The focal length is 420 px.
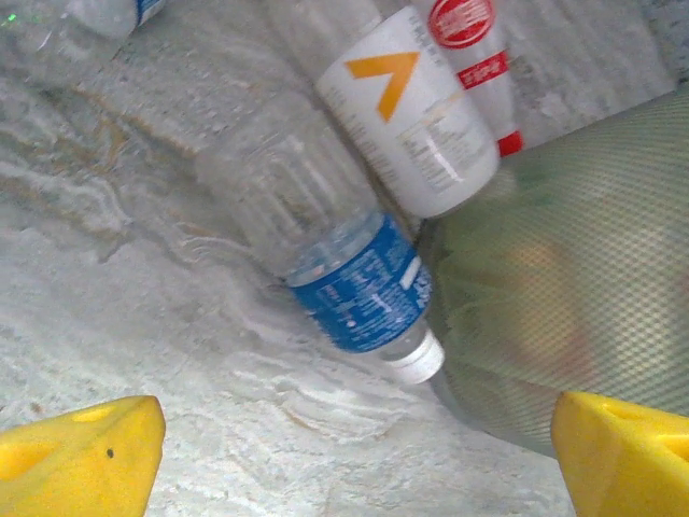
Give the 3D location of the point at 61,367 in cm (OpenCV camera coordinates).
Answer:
(-11.8, 4.5, 17.2)

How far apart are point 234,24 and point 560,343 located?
0.240 m

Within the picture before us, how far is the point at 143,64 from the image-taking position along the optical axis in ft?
0.656

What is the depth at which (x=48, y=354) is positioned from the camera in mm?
169

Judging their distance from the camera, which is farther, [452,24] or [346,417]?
[452,24]

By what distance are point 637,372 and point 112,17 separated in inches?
10.35

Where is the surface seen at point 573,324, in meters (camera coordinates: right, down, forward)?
(0.109, 0.032, 0.204)

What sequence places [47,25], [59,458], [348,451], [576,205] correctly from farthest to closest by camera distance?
[348,451]
[576,205]
[47,25]
[59,458]

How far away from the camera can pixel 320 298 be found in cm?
19.3

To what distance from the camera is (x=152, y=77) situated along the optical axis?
0.202 m

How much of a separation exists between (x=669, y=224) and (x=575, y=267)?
0.043 meters

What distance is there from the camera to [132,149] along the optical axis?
0.194 m

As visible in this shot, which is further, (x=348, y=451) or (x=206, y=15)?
(x=348, y=451)

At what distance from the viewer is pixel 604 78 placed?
1.613 ft

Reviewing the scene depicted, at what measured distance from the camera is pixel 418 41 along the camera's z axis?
0.694 ft

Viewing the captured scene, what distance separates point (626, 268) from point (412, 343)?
104 mm

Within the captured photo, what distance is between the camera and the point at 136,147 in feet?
0.640
